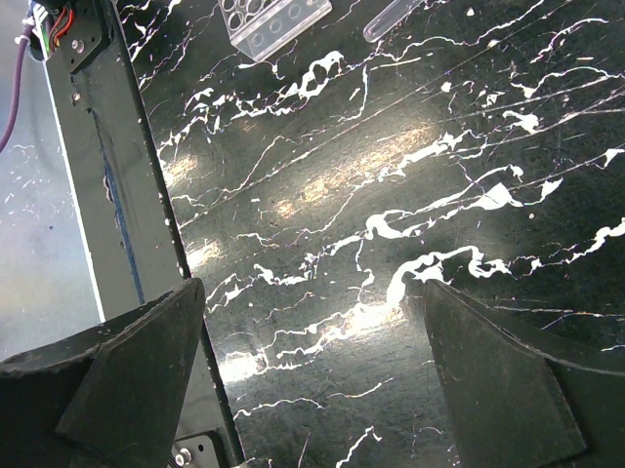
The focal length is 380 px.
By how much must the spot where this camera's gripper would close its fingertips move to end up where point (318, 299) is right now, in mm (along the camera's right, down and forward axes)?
(4, 27, 138)

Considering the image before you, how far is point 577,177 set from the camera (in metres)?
0.214

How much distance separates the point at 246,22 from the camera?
289mm

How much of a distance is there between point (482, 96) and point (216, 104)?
0.221 meters

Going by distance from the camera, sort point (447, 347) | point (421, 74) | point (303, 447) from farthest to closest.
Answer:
point (303, 447), point (421, 74), point (447, 347)

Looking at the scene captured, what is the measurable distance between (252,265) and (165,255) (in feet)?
0.329

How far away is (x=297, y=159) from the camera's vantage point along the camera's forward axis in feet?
0.983

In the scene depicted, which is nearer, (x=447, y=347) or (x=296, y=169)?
(x=447, y=347)

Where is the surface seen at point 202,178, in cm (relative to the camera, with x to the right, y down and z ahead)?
(-10.3, -5.4, 34.4)

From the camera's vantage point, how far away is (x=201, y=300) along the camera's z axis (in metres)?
0.145

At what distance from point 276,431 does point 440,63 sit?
0.969 feet

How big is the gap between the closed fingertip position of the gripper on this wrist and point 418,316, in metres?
0.129

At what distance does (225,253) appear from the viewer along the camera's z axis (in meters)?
0.330

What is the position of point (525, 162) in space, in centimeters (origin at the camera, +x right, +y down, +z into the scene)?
(12.5, -4.5, 22.7)

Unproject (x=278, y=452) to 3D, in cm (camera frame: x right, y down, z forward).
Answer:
(-3.0, 16.9, 29.9)

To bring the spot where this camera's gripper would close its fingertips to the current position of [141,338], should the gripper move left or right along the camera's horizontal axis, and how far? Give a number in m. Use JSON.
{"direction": "left", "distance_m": 0.042}

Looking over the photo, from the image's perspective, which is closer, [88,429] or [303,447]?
[88,429]

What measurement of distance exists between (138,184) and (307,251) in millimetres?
202

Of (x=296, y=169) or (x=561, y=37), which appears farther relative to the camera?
(x=296, y=169)

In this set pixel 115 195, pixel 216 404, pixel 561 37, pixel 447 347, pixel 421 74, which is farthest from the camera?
pixel 115 195

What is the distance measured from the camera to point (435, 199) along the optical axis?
251mm

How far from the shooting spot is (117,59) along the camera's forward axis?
0.403 meters

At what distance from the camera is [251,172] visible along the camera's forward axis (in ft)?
1.048

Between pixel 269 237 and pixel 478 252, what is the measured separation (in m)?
0.157

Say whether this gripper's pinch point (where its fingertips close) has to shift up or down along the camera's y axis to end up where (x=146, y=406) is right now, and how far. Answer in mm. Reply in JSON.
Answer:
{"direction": "down", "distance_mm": 24}

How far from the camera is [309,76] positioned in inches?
11.70

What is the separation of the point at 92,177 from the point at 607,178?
0.455 m
